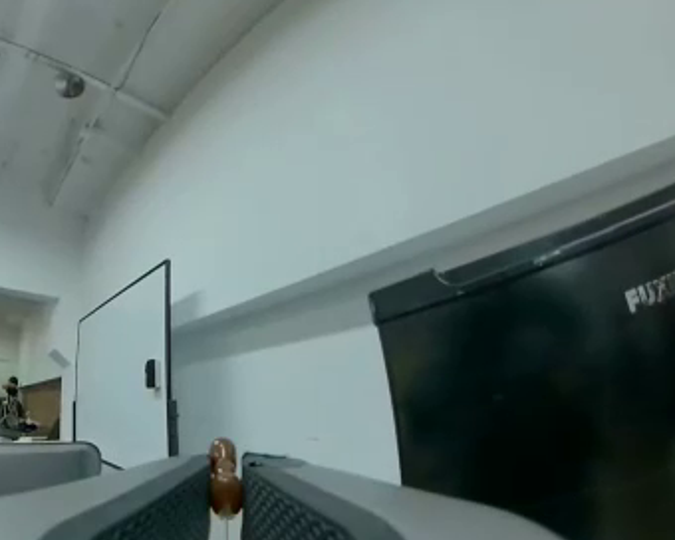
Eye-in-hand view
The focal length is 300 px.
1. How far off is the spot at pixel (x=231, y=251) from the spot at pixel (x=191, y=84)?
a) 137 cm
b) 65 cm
a) 137 cm
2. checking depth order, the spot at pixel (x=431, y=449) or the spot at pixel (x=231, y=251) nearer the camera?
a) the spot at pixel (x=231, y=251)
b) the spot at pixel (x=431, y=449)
b) the spot at pixel (x=431, y=449)
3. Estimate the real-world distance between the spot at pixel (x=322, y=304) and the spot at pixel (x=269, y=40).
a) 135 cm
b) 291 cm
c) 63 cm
a) 135 cm
